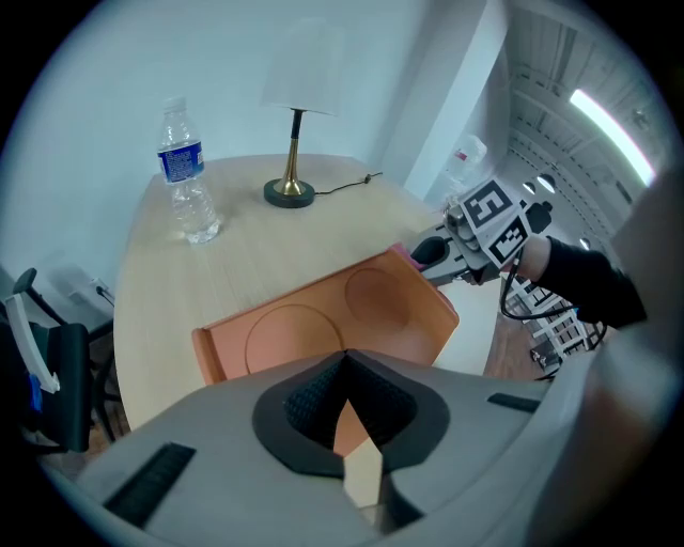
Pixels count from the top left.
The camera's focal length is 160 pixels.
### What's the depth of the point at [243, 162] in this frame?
47.6 cm

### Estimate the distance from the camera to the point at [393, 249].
22.9 cm

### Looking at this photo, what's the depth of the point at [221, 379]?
8.5 cm

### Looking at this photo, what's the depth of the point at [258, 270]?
23.4 cm

